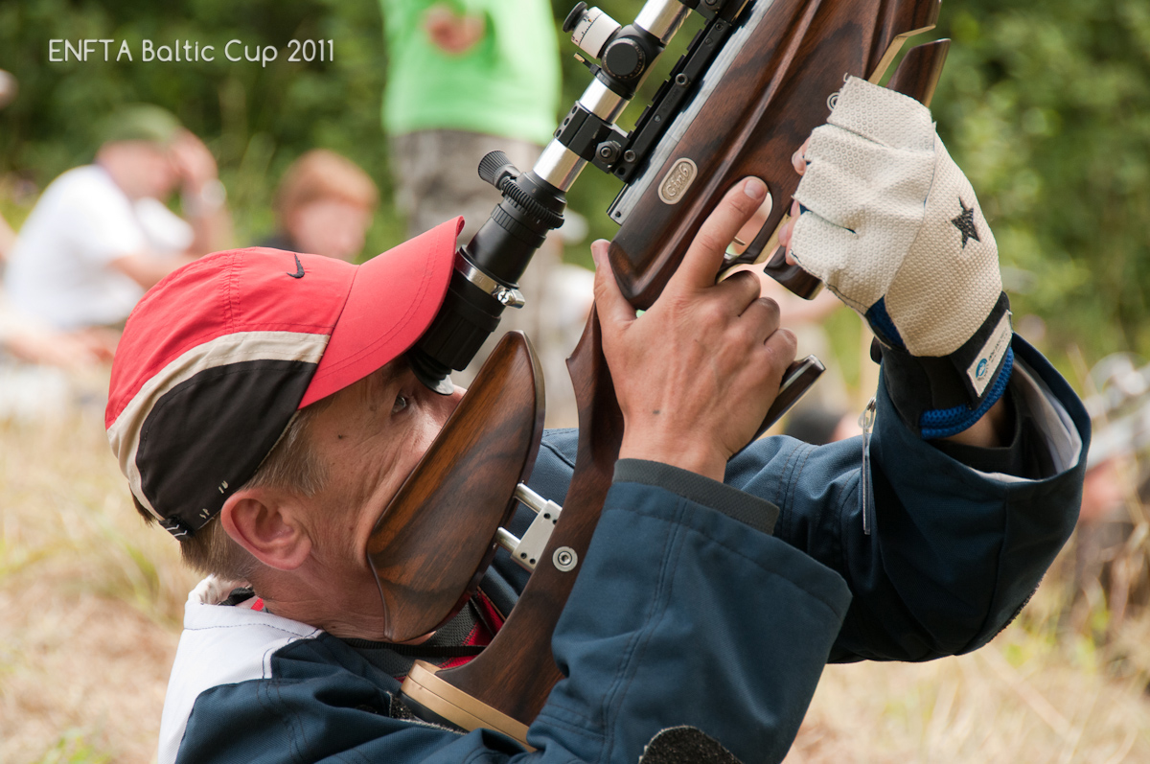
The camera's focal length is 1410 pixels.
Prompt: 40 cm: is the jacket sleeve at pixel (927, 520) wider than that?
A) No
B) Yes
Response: A

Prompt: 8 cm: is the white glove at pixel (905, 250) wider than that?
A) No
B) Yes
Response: B

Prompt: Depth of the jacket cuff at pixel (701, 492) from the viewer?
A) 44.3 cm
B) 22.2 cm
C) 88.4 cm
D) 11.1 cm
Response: C

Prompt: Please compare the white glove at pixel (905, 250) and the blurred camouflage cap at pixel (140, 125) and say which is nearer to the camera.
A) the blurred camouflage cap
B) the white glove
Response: B

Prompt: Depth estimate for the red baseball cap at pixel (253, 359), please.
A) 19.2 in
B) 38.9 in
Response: B

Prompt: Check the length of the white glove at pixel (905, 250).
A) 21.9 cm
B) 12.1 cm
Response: A

